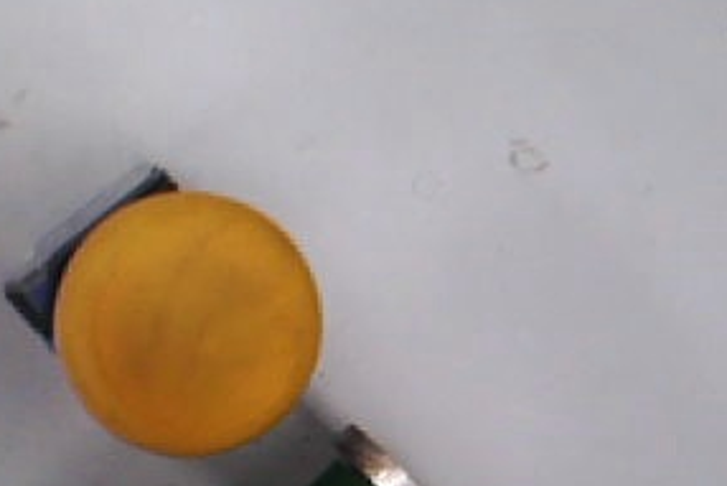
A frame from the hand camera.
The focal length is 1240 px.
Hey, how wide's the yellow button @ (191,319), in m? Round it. 0.04
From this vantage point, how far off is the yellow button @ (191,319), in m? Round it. 0.18
